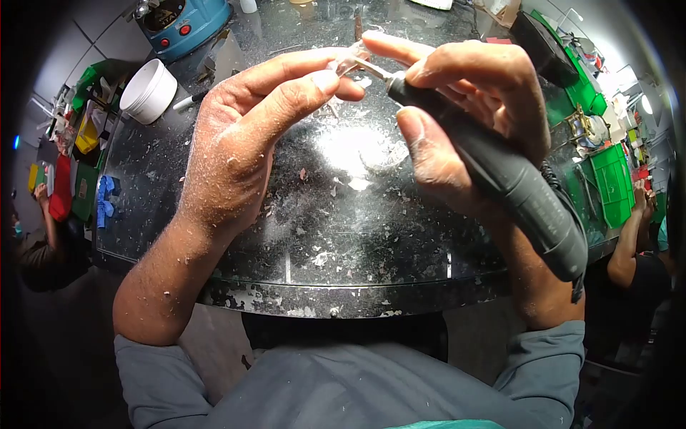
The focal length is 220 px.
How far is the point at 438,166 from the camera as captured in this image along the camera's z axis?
80 mm

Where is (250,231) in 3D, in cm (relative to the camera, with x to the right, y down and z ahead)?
(-9.5, 2.1, 19.6)

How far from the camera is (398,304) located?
0.195 metres

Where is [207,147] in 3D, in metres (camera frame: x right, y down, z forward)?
(-0.071, -0.031, 0.090)

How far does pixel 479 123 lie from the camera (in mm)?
75

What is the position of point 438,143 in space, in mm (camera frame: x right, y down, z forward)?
(36, -27, 80)

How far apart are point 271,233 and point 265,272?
0.038 meters

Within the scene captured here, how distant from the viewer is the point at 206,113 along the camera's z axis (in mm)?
93

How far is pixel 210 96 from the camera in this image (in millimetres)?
93

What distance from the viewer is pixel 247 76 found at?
9.5 centimetres

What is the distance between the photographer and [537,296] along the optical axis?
0.147m

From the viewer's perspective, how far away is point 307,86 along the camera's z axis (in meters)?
0.093

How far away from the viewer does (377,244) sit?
202 mm
